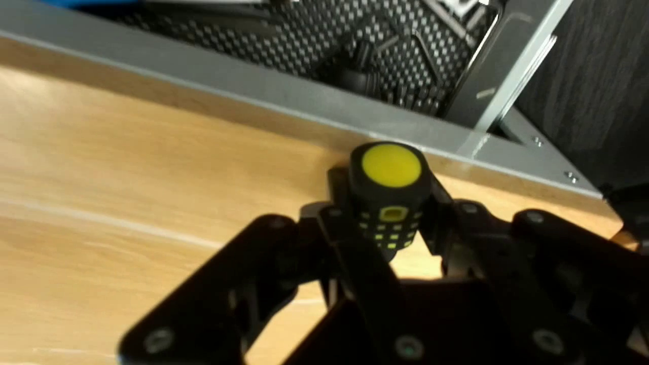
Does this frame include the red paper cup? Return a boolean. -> False
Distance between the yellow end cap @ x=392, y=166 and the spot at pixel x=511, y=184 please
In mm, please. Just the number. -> 78
